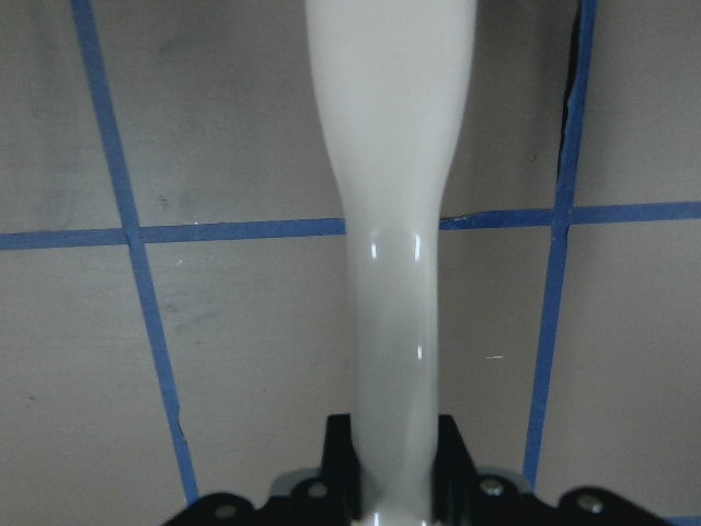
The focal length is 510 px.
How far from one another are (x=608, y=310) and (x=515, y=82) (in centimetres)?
14.5

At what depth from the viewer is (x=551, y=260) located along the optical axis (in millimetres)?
287

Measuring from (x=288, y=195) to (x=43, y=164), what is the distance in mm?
132

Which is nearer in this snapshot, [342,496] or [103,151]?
[342,496]

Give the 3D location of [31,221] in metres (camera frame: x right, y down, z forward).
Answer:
(-0.183, -0.021, 0.284)

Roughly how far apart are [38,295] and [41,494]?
0.17 metres

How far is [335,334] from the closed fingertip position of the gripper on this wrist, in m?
0.15

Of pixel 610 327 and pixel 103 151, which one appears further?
pixel 610 327

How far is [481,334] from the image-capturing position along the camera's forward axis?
1.008 ft

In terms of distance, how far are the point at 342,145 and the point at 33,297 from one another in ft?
0.90

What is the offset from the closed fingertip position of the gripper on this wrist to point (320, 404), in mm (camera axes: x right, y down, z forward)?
(-35, 35, 171)

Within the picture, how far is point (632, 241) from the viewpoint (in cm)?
28.1

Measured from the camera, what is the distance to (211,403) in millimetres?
332

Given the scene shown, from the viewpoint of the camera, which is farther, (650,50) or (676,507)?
(676,507)

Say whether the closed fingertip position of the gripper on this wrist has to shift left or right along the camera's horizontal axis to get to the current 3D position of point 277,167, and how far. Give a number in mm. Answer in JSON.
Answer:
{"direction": "left", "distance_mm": 53}

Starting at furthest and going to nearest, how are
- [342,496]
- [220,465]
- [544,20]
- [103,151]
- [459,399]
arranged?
[220,465], [459,399], [103,151], [544,20], [342,496]

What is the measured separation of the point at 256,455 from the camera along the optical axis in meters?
0.35

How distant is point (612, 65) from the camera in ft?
0.80

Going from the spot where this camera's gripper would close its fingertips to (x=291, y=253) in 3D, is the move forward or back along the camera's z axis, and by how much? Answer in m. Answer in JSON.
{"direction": "forward", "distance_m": 0.129}

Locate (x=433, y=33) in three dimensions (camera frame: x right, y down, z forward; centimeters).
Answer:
(1.6, -4.7, 10.5)

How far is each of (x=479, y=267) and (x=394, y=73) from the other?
0.20 meters

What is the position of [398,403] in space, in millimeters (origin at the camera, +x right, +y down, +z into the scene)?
(10, 34, 121)

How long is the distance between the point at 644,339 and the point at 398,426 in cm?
24.7

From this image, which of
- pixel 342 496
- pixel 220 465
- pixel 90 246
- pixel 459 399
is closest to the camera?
pixel 342 496

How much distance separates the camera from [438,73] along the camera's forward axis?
107 mm

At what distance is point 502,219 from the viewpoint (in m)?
0.28

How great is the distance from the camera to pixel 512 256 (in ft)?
0.94
